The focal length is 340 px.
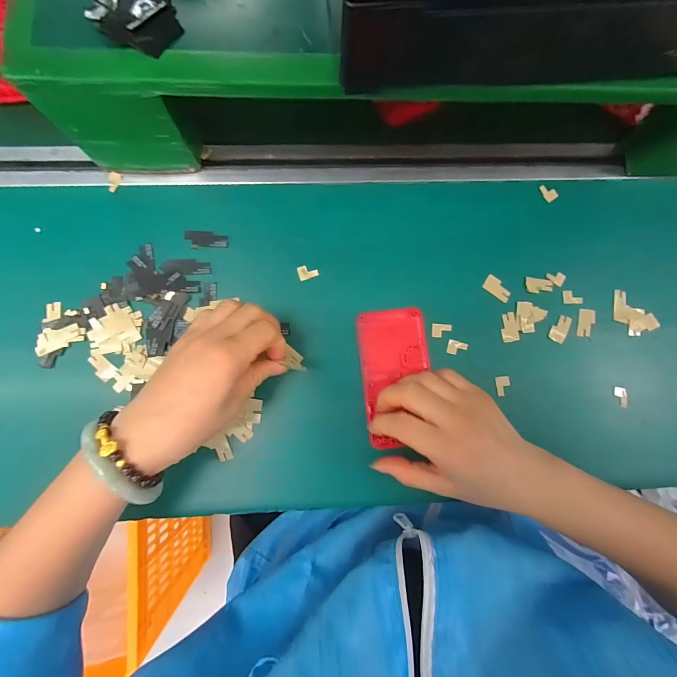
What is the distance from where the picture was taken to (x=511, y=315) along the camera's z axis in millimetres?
330

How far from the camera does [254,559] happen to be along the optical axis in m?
0.413

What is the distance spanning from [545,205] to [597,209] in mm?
54

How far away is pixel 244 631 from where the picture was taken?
25.9 centimetres

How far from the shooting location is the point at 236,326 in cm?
24.4

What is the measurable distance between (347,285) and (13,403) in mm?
1295

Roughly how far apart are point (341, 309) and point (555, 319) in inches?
8.14

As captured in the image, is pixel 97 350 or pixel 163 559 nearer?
pixel 97 350

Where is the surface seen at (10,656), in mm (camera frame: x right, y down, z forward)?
(-183, 177, 191)

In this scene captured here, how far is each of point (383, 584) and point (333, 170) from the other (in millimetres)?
345

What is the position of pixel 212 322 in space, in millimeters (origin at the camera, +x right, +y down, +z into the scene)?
(-91, -12, 248)

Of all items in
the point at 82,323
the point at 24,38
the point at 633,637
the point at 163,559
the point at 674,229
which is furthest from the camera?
the point at 163,559

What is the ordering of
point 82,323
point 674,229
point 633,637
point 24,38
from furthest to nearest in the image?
point 674,229, point 82,323, point 24,38, point 633,637

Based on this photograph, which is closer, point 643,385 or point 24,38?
point 24,38

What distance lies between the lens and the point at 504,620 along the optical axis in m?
0.226

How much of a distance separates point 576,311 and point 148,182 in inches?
16.92

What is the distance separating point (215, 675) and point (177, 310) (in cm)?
27.1

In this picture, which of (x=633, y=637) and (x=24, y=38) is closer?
(x=633, y=637)

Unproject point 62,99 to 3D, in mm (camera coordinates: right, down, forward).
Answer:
(-193, -167, 240)

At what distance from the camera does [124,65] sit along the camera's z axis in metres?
0.227

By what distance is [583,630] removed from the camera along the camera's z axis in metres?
0.207

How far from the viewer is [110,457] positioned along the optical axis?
20.0cm

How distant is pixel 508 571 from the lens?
0.841 feet
